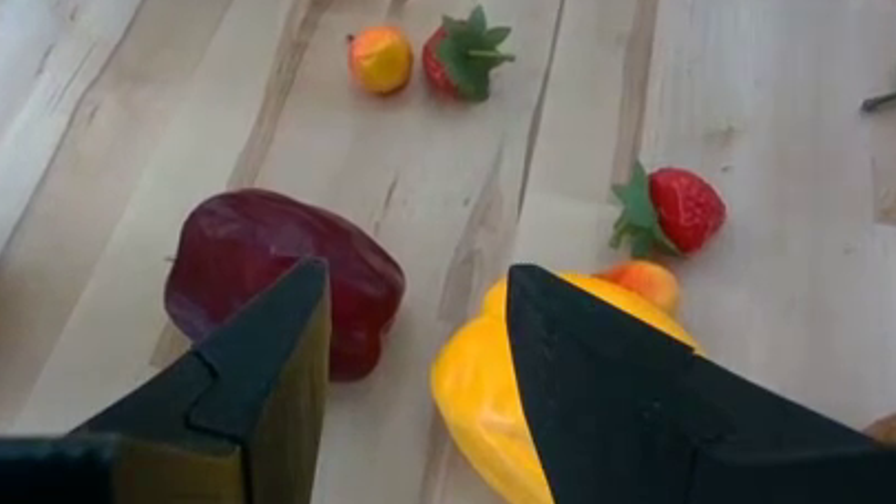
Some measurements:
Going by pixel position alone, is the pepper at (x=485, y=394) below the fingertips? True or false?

True.

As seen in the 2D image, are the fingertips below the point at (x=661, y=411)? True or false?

False.

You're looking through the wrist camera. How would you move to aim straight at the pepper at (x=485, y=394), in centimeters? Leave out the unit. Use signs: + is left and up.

(-3, -7)

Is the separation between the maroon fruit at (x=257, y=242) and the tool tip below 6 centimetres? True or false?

False.

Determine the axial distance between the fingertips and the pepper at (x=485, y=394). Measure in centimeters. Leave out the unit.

7

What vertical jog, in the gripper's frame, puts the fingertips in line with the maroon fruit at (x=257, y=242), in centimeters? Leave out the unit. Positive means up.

-5

